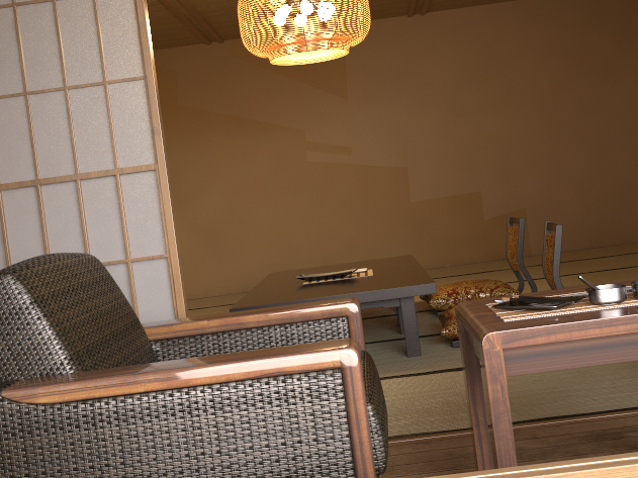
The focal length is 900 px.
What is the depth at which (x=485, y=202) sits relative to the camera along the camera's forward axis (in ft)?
28.8

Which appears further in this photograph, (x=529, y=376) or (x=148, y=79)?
(x=529, y=376)

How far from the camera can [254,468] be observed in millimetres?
1780

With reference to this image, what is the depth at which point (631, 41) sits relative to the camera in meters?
8.63

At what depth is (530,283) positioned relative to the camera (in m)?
5.51

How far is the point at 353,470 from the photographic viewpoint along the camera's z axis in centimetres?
178

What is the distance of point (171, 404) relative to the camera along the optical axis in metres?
1.78

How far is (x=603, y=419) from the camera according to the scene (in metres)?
2.89

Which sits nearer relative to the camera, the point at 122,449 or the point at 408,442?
the point at 122,449

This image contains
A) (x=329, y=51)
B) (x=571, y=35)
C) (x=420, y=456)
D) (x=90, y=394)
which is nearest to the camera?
(x=90, y=394)

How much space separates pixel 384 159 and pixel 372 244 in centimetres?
85

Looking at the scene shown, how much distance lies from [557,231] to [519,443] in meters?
1.83

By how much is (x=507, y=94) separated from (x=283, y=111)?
2200mm

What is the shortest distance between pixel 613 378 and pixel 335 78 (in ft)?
19.2

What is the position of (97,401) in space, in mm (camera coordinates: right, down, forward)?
(-438, 322, 1795)

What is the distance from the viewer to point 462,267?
28.1 feet

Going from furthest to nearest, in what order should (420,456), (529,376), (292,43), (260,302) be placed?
1. (292,43)
2. (260,302)
3. (529,376)
4. (420,456)

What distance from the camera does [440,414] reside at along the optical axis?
3223 millimetres

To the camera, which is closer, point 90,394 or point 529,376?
point 90,394

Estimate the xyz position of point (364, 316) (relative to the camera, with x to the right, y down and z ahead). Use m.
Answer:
(0.31, 0.52, 6.03)

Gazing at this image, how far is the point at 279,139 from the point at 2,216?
597cm

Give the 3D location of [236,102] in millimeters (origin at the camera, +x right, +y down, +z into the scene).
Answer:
(-819, -1351, 8844)

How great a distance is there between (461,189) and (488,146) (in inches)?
19.8
